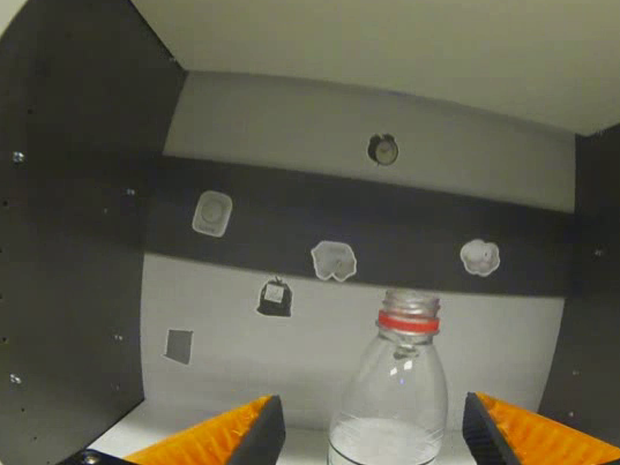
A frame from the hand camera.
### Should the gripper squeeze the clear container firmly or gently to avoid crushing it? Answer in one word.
Gently

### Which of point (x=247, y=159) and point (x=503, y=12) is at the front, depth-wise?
Point (x=503, y=12).

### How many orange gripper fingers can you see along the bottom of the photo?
Two fingers

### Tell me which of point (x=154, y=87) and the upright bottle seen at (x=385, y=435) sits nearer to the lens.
The upright bottle seen at (x=385, y=435).

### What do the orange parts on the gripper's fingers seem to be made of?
They seem to be made of a soft, flexible material such as rubber or plastic.

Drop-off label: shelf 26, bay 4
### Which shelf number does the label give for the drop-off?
Shelf 26

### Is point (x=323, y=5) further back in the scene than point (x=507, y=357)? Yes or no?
No.

